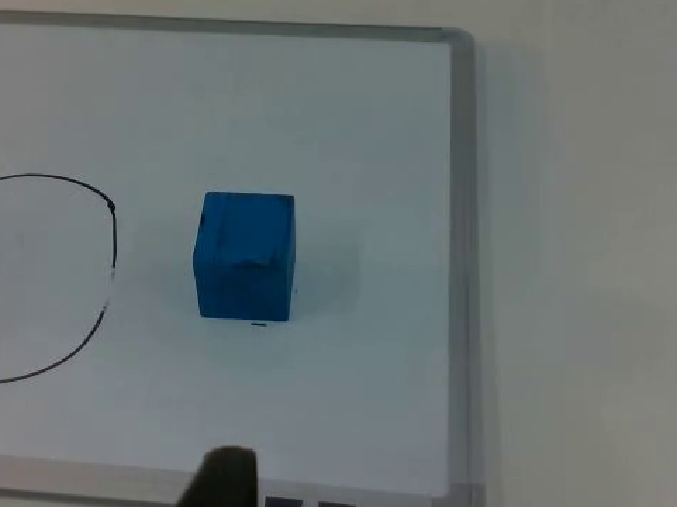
The blue cube appears at a camera distance of 17.4 inches.
The true width of the blue cube is 2.1 inches.
